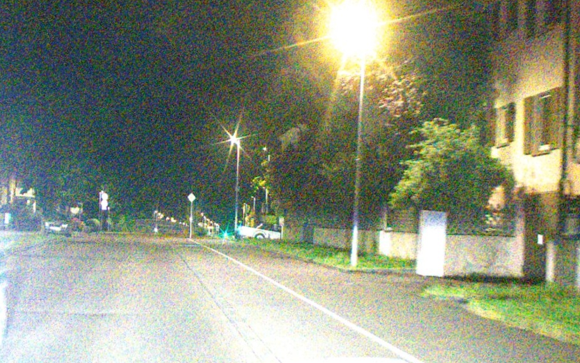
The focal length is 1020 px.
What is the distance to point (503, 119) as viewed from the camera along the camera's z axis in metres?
29.4

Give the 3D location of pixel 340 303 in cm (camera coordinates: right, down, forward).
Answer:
(83, 194, 1705)

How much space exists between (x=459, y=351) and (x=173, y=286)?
33.7 ft

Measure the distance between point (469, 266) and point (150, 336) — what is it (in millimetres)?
16017

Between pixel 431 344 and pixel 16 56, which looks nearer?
pixel 431 344

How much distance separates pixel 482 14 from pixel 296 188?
2190 centimetres

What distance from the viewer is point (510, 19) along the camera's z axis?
96.5ft

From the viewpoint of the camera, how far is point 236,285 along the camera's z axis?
2070cm

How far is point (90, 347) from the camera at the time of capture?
1145 cm

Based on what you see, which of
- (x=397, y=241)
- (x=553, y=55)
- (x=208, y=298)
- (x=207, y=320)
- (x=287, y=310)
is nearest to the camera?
(x=207, y=320)

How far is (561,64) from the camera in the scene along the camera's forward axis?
25.2 meters

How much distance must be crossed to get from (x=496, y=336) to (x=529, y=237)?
14223 millimetres

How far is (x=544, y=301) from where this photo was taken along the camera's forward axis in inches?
636

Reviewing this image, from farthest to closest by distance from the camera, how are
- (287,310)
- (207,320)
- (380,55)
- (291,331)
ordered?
(380,55)
(287,310)
(207,320)
(291,331)

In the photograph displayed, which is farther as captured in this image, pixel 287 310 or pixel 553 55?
pixel 553 55

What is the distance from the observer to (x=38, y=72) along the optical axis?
175 ft

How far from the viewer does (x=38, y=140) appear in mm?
52782

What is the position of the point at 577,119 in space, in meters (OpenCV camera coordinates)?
(6.59, -1.36, 24.38)

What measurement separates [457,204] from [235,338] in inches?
619

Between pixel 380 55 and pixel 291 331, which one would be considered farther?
pixel 380 55

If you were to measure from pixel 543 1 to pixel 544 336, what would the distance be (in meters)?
15.4

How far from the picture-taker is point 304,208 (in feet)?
167

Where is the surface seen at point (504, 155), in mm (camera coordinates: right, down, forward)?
(5857, -675, 28853)
